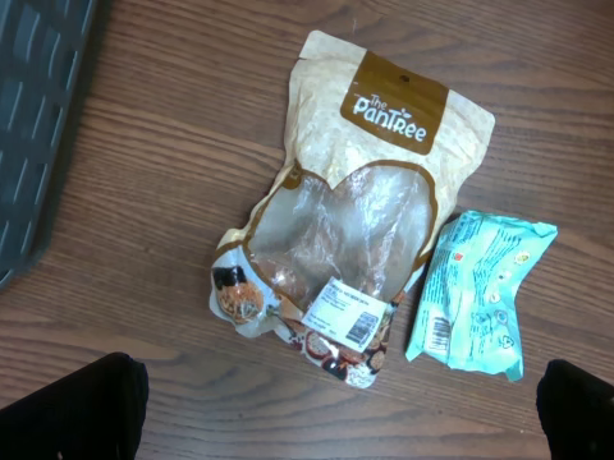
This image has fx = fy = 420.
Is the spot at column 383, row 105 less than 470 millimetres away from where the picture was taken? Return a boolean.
true
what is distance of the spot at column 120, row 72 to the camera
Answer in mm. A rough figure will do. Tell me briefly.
Around 312 millimetres.
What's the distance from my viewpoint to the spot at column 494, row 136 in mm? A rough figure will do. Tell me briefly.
313 millimetres from the camera.
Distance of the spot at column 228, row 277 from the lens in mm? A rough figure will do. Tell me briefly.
Looks like 275 millimetres.
